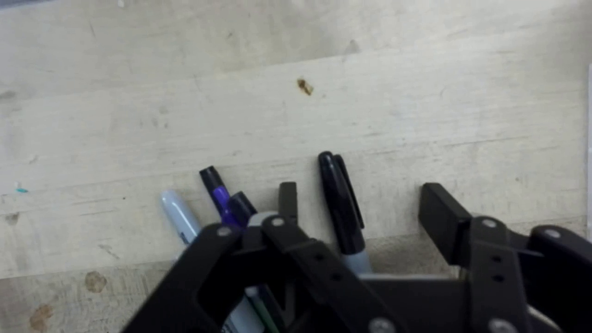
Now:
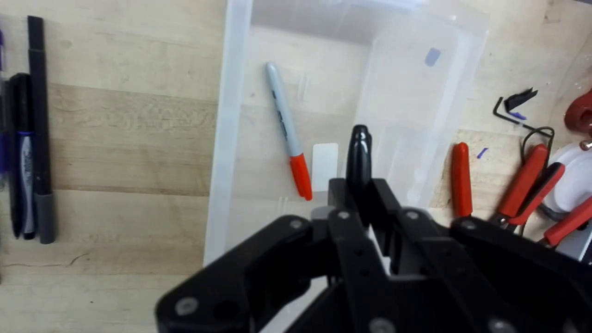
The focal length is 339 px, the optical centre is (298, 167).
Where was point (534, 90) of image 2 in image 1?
out of view
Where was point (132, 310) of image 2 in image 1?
out of view
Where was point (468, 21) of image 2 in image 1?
out of view
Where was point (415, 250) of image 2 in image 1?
on the gripper
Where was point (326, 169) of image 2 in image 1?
out of view
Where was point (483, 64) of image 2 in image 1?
out of view
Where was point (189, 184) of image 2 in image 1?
out of view
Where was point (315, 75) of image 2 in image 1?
out of view
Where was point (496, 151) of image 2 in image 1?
out of view
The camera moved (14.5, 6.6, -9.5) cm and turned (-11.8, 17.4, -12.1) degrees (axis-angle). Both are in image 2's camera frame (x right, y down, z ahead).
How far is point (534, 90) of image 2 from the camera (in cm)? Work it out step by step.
Same point in image 1: out of view, so can't triangulate
Depth ≈ 35.5 cm
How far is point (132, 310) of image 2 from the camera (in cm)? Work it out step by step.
Same point in image 1: out of view, so can't triangulate
Depth ≈ 35.9 cm
